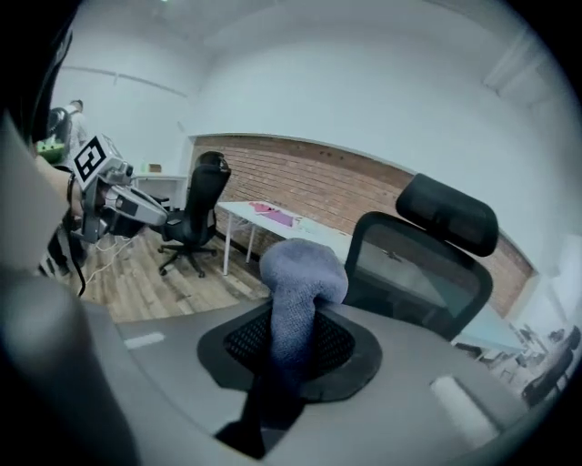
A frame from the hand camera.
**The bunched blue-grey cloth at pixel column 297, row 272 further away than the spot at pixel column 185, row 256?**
No.

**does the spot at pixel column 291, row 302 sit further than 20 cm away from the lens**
No.

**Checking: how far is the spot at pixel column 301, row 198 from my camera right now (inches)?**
About 50.9 in.

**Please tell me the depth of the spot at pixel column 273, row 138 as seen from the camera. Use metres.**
About 1.291 m.

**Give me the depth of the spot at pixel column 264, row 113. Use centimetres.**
About 114.2 cm.

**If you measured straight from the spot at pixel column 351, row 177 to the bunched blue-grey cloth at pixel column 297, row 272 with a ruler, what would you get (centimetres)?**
About 120.3 cm.

